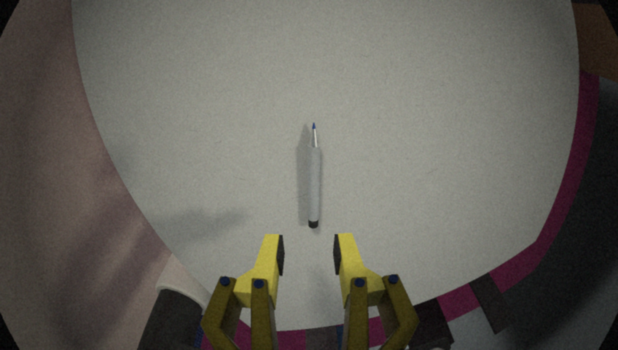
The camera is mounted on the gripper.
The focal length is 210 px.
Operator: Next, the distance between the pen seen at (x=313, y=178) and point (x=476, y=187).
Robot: 7 in
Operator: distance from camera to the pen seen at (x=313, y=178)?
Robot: 6 in
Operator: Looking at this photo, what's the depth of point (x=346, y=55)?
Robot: 5 in
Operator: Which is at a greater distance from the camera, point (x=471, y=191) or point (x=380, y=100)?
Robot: Point (x=471, y=191)
